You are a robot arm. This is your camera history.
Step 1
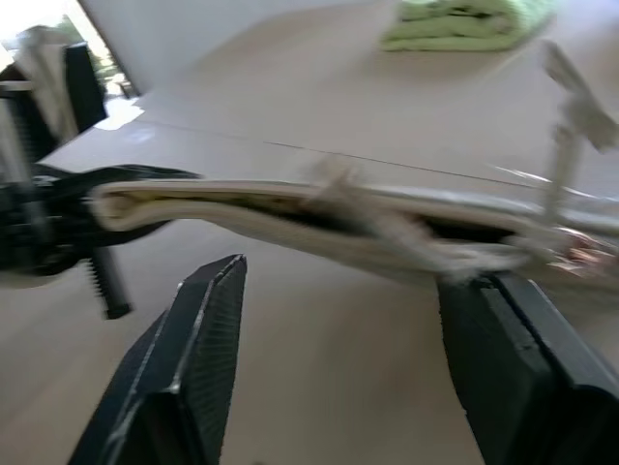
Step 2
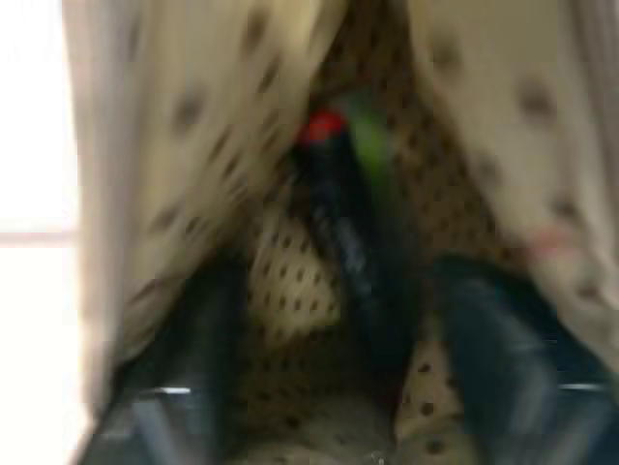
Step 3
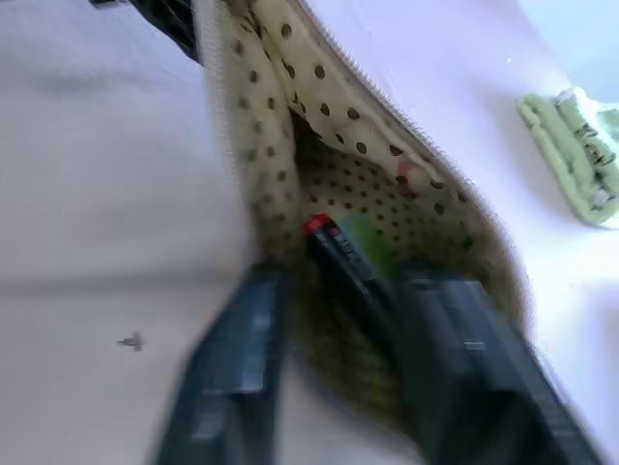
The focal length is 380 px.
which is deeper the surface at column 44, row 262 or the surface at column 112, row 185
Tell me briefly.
The surface at column 112, row 185 is the farther one.

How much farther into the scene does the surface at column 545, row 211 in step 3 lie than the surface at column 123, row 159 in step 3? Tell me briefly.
Estimated 14.9 centimeters.

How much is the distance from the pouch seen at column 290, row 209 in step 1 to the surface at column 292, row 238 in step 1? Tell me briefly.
Close to 0.9 centimeters.

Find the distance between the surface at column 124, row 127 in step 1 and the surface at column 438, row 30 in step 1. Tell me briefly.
It comes to 45.4 centimeters.

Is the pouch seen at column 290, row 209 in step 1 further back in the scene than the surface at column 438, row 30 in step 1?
No

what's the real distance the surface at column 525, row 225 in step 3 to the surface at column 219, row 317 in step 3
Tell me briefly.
I get 30.8 centimeters.

